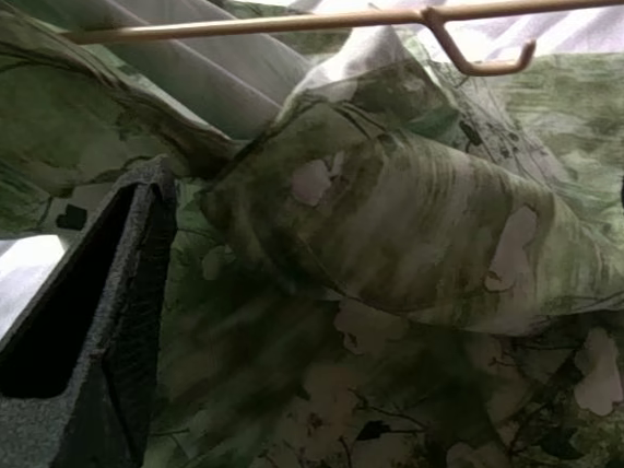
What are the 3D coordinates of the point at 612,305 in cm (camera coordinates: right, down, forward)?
(15.2, 3.6, 34.6)

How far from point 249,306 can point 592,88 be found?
0.822 ft

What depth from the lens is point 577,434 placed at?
364mm

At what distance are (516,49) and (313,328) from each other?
22.6 cm

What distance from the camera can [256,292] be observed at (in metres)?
0.439

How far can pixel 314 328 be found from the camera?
445 mm

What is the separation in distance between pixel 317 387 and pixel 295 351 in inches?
1.04

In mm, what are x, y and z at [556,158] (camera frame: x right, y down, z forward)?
(144, -45, 403)

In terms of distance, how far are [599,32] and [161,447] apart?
0.386 m

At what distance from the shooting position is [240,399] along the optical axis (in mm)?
452

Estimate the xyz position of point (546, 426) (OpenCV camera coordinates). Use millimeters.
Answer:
(125, 102, 369)

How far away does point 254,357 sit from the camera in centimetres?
45.2

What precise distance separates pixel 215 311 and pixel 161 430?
84 mm

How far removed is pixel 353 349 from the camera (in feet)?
1.451

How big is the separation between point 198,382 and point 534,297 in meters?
0.229

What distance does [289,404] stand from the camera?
0.449 meters

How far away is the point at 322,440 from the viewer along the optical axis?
437 mm

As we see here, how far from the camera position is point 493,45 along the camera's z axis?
0.460 metres
